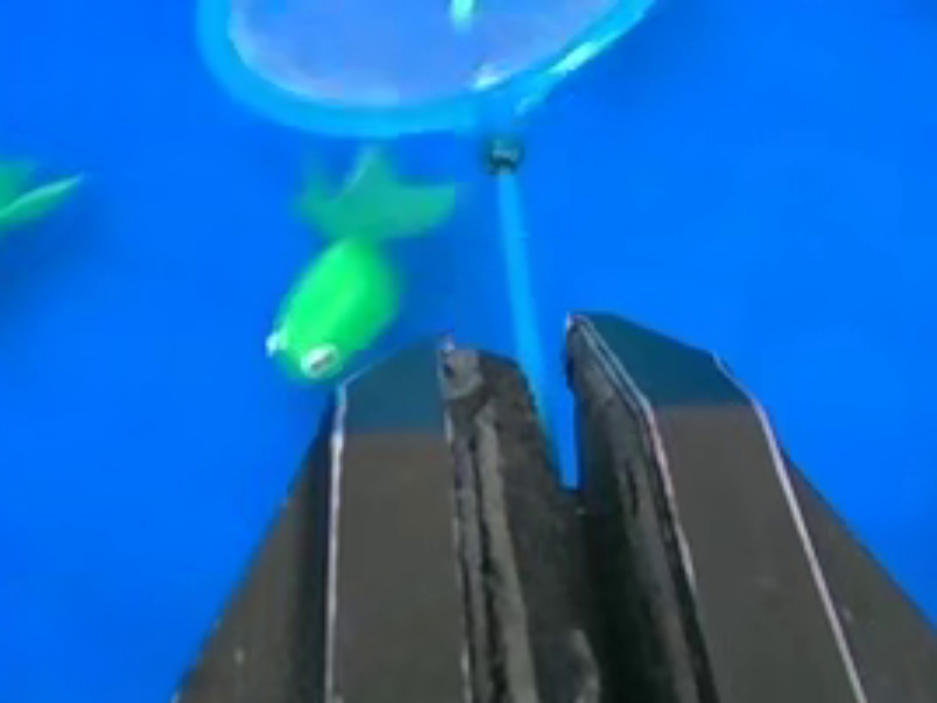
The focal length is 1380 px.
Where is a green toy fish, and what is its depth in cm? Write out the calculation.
Position in the image: (340, 302)
Edge pixels: (287, 371), (393, 170)
Size in pixels = √((393 − 287)² + (371 − 170)²) = 227 px
Physical size ≈ 3.8 cm
Distance from the camera = focal length × physical size ÷ size in pixels = 1380 × 3.8 ÷ 227 = 23.1 cm
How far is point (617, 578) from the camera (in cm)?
7.0
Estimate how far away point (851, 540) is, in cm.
6.7
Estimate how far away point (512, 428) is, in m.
0.078
